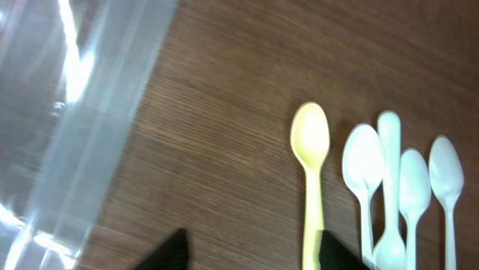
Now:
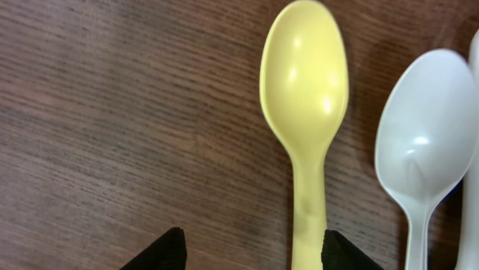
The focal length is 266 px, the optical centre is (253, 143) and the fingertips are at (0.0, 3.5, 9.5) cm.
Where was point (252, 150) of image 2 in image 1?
[284, 167]
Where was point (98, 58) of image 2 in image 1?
[212, 120]
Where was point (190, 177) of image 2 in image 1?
[251, 182]
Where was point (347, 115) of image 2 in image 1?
[328, 151]
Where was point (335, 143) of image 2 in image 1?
[323, 165]
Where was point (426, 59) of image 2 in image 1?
[359, 128]
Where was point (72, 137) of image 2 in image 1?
[190, 159]
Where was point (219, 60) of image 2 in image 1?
[270, 124]
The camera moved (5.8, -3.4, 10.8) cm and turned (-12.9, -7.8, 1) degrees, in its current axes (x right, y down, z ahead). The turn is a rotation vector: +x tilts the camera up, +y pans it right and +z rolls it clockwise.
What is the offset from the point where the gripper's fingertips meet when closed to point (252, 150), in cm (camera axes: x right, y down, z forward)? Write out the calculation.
Same point in image 1: (284, 167)
Lens distortion: small
Corrected for the turn = (284, 167) rotated by (12.9, 7.8, -1) degrees = (322, 106)
Shift in x = 322 - 252 = 70 px
Pixels from centre = 322 - 253 = 69 px
Depth = (focal length * move right - pixels from centre * move ahead) / shift = (266 * 5.8 - 69 * 10.8) / 70 = (1542.8 - 745.2) / 70 = 797.6 / 70 = 11.4 cm
Right of the camera = (x - centre x) * depth / focal length = (252 - 253) * 11.4 / 266 = 0.0 cm
Down from the camera = (y - centre y) * depth / focal length = (150 - 143) * 11.4 / 266 = 0.3 cm
From the fingertips = (right, down, depth) - fingertips = (0.0, 0.3, 11.4) - (0.0, 3.5, 9.5) = (0.0, -3.2, 1.9) cm
Would the fingertips close on that exact spot? no
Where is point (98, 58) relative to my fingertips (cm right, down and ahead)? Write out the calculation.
Same point in image 1: (212, 120)
Lens distortion: small
Corrected for the turn = (212, 120) rotated by (12.9, 7.8, -1) degrees = (247, 58)
Shift in x = 247 - 98 = 149 px
Pixels from centre = 247 - 253 = -6 px
Depth = (focal length * move right - pixels from centre * move ahead) / shift = (266 * 5.8 - (-6) * 10.8) / 149 = (1542.8 - (-64.8)) / 149 = 1607.6 / 149 = 10.8 cm
Right of the camera = (x - centre x) * depth / focal length = (98 - 253) * 10.8 / 266 = -6.3 cm
Down from the camera = (y - centre y) * depth / focal length = (58 - 143) * 10.8 / 266 = -3.5 cm
From the fingertips = (right, down, depth) - fingertips = (-6.3, -3.5, 10.8) - (0.0, 3.5, 9.5) = (-6.3, -7.0, 1.3) cm
Would the fingertips close on that exact spot? no
